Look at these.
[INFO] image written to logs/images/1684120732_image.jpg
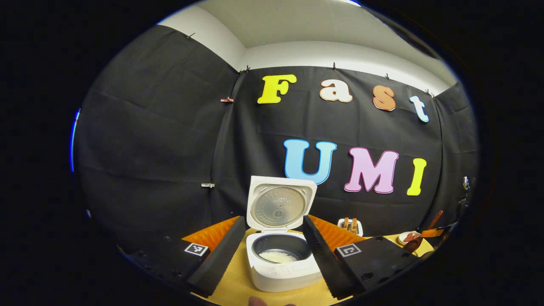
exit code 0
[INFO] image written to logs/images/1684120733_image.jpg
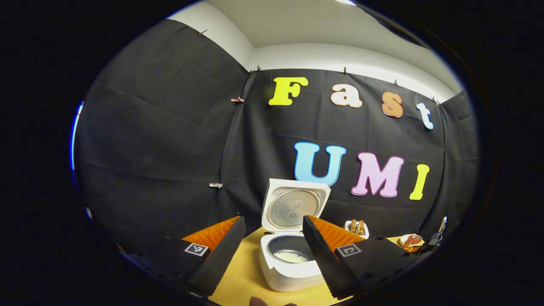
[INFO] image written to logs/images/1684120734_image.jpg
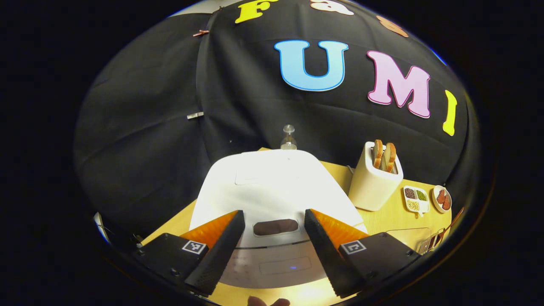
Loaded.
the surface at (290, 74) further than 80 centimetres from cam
No.

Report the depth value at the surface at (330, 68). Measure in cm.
41.1 centimetres.

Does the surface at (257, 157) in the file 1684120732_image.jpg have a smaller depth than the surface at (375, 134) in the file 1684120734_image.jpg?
No.

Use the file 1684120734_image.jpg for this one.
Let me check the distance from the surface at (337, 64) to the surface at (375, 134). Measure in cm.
38.3 centimetres.

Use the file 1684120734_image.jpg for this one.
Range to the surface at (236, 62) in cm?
52.5 centimetres.

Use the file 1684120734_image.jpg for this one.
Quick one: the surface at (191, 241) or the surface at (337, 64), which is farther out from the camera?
The surface at (337, 64).

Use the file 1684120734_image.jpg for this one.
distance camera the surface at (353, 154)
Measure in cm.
56.6 centimetres.

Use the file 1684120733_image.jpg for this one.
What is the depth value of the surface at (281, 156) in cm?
89.7 centimetres.

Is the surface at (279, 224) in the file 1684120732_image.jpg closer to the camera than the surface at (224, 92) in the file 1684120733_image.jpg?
Yes.

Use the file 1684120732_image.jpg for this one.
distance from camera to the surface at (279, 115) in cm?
91.7 centimetres.

